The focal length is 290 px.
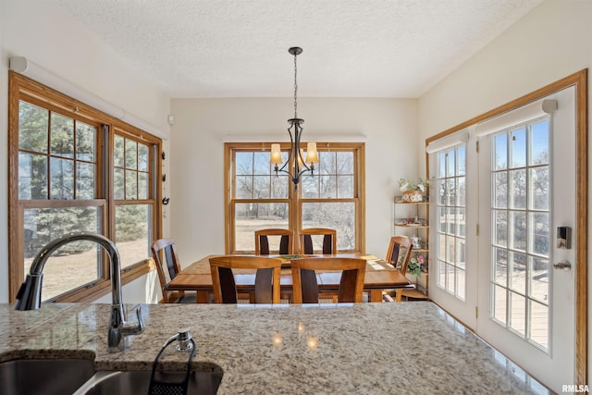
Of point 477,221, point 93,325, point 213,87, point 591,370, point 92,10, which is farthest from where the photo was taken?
point 213,87

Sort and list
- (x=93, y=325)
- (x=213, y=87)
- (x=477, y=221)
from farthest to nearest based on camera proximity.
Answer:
(x=213, y=87) → (x=477, y=221) → (x=93, y=325)

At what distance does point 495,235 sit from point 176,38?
307 centimetres

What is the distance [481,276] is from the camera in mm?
2562

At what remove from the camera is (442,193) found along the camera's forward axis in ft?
10.7

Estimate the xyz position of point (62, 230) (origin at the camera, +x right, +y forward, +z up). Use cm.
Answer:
(-170, 211, -24)

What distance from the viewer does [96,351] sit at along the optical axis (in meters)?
0.83

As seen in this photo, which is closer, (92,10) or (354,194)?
(92,10)

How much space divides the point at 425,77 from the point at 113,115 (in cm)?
307

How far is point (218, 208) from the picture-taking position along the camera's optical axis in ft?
12.2

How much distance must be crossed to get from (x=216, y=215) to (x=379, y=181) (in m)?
2.14

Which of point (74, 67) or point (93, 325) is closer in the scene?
point (93, 325)

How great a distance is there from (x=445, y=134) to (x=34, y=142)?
355 centimetres

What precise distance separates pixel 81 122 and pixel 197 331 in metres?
2.26

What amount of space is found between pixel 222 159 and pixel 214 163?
0.12 meters

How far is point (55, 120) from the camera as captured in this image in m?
2.07

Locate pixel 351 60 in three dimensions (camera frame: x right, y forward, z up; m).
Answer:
(0.51, 2.70, 1.28)

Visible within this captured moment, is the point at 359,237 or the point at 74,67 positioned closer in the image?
the point at 74,67

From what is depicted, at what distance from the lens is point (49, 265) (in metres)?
2.03

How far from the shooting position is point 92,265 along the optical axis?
2.45m

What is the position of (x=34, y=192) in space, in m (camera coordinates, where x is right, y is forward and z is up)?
(-1.70, 1.88, 0.03)

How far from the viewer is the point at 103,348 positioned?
85 cm

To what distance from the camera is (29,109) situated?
186 centimetres
